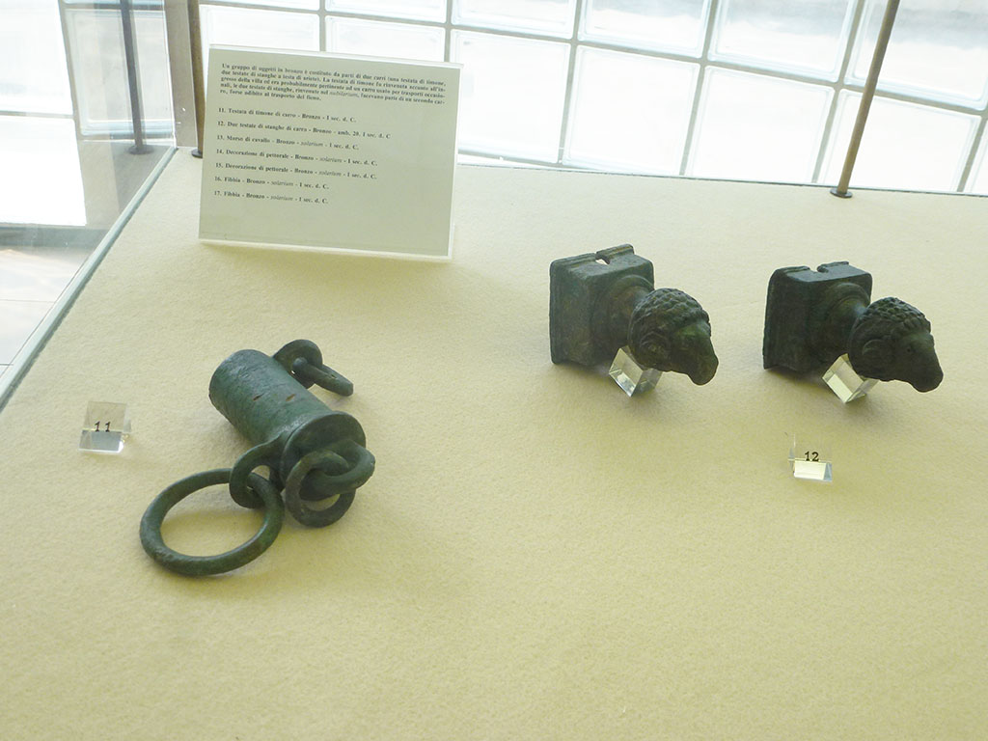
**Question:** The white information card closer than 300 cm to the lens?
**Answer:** yes

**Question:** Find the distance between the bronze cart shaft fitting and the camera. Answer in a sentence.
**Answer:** I'd say 92.3 cm.

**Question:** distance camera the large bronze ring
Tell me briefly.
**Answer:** About 89.0 cm from the camera.

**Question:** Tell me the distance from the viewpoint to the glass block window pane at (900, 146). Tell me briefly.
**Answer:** Somewhere near 179.8 cm.

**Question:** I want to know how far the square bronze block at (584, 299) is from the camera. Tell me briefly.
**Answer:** 107.2 cm from the camera.

